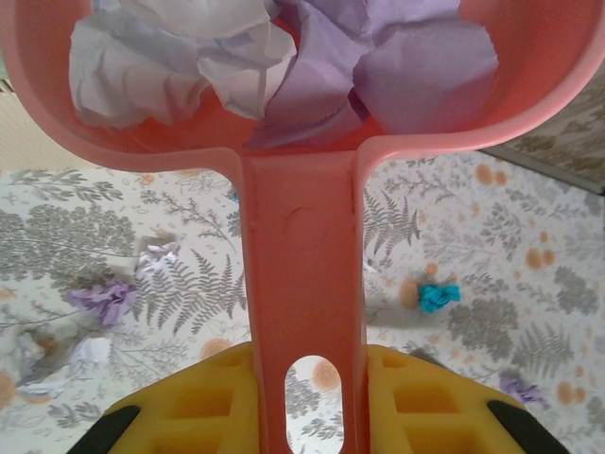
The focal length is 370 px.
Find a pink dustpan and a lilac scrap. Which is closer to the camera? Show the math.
Pink dustpan: at (299, 194), depth: about 7.1 cm
Lilac scrap: at (108, 302), depth: about 38.9 cm
Depths: 7.1 < 38.9
Closer: pink dustpan
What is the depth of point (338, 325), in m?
0.076
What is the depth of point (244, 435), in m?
0.058
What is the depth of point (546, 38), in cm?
8.7
